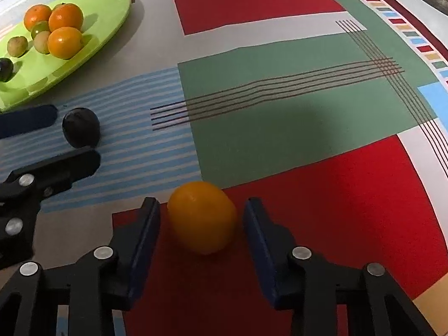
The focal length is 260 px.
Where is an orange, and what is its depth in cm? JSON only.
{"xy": [203, 216], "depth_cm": 10.3}
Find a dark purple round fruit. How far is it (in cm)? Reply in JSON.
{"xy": [80, 123], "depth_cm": 15.0}
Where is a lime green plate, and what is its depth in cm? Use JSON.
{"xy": [105, 5], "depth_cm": 25.9}
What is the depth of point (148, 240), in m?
0.089
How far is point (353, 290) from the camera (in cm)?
5.8
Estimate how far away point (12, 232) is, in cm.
7.1
